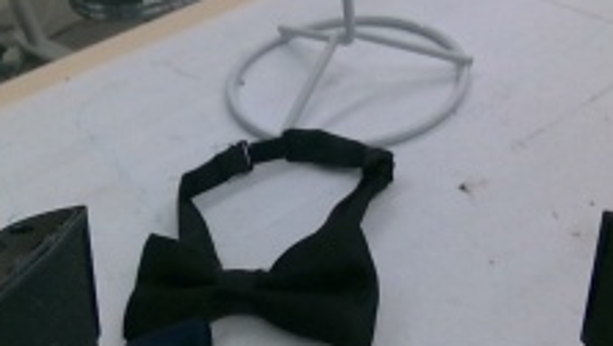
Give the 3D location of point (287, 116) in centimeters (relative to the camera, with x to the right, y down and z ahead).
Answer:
(-1.1, -3.0, 32.8)

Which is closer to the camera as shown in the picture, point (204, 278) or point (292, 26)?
point (204, 278)

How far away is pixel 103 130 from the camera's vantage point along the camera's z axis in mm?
341

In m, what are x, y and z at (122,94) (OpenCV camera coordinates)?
(-0.114, -0.048, 0.368)

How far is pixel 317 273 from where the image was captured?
21.9cm

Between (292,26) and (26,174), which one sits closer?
(26,174)

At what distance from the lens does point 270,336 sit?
0.221 meters

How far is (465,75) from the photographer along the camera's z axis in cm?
33.1

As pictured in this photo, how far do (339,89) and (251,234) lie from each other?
11.8cm

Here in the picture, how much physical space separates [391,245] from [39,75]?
0.321m

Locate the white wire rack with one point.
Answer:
[350, 64]

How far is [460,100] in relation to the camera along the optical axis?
0.320 m

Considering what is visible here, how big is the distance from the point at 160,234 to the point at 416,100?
0.501 ft

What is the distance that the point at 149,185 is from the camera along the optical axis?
29.8 cm

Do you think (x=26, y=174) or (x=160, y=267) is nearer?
(x=160, y=267)

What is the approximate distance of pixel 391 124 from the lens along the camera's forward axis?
1.021 ft

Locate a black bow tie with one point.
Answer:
(268, 289)

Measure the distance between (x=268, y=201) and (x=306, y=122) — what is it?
0.206 ft

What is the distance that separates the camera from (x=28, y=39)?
1746 mm
